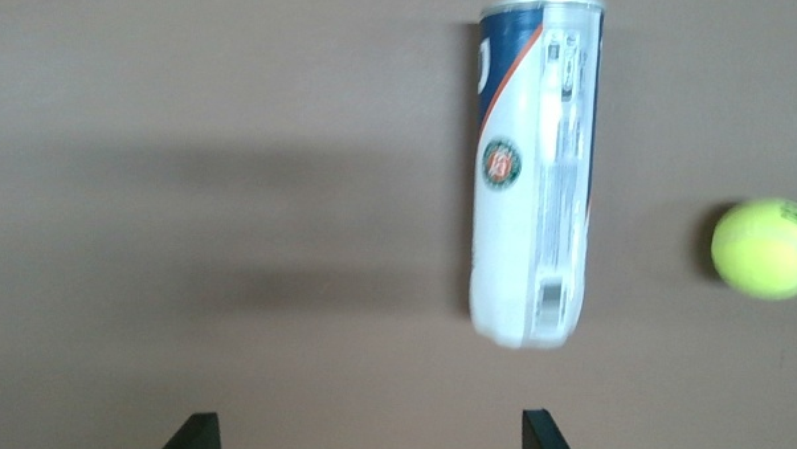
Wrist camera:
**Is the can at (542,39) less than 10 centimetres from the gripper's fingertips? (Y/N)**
N

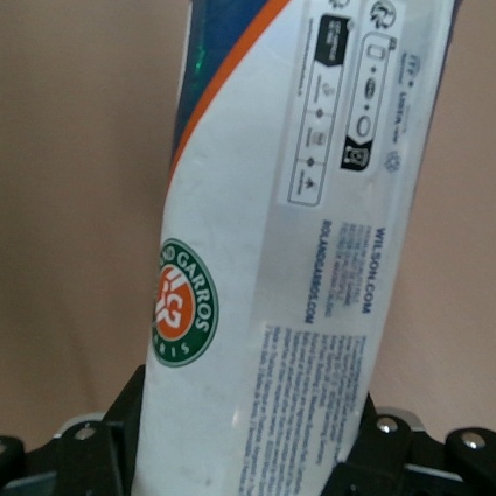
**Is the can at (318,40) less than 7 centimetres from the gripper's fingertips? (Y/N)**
N

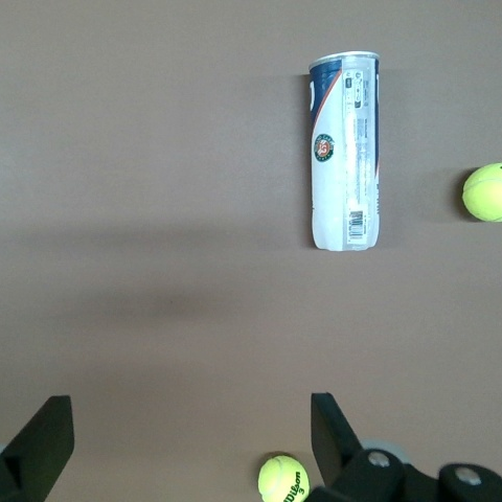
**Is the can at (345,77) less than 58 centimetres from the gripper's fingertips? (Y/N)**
Y

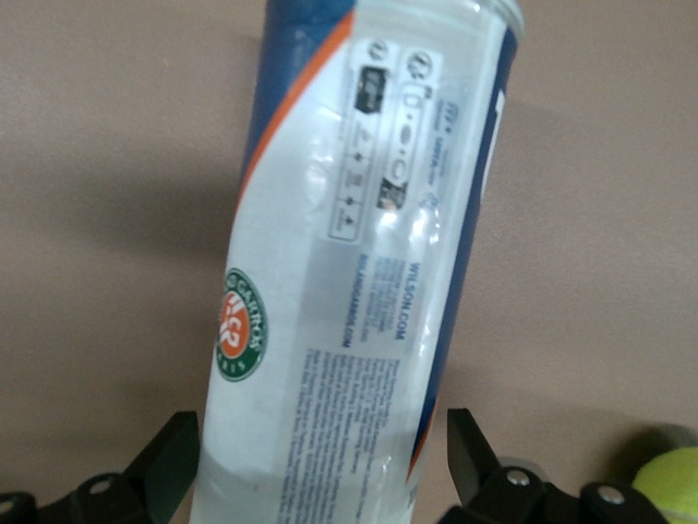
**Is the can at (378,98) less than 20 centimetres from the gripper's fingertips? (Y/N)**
Y

